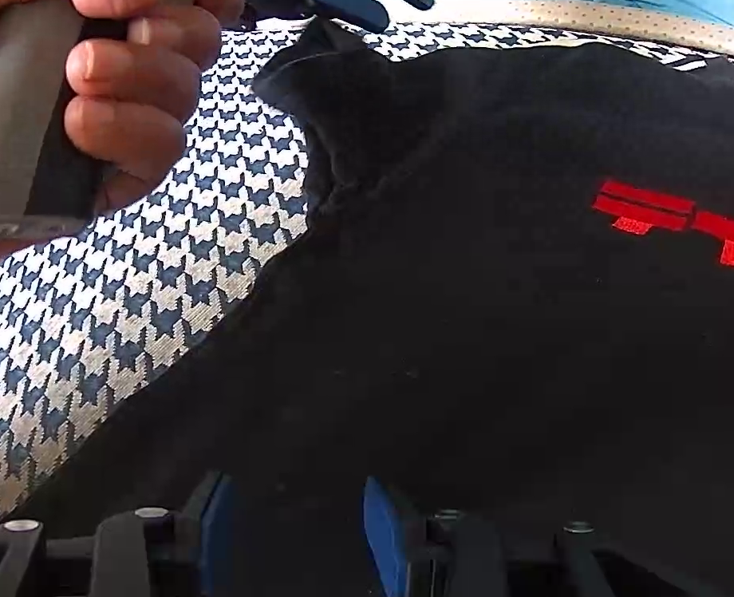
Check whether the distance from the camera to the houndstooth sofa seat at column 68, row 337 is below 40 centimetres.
yes
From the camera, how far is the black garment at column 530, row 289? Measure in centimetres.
Somewhere near 20.6 centimetres.
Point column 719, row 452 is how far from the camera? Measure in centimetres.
Its depth is about 14.6 centimetres.
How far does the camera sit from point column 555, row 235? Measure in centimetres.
The camera is 22.0 centimetres from point column 555, row 235.
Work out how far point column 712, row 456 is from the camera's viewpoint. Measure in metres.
I'd say 0.146 metres.
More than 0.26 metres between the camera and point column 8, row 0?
no
